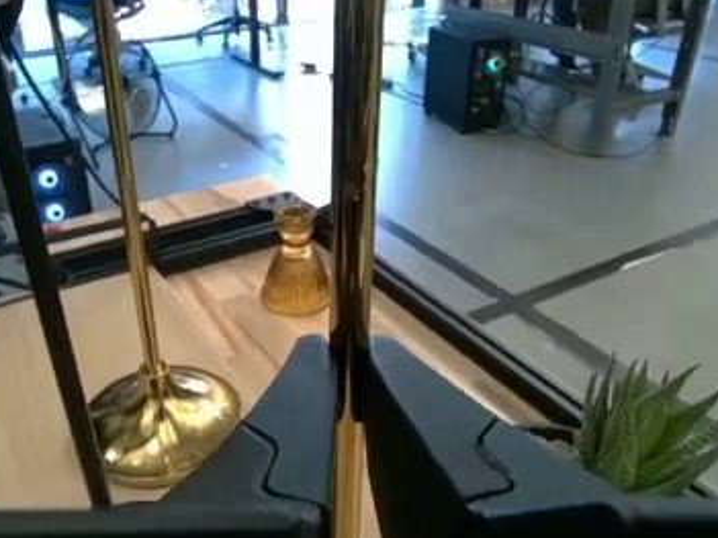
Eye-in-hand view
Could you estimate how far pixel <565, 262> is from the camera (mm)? Roughly 2431 millimeters from the viewpoint.
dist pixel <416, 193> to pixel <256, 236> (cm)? They're about 228.3 centimeters apart.
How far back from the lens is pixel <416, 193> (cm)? Somewhere near 293.7 centimeters.
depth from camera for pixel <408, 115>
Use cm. 386.2 centimeters.
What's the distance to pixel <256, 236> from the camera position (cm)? Somewhere near 70.0 centimeters.
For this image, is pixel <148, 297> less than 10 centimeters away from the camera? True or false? False.
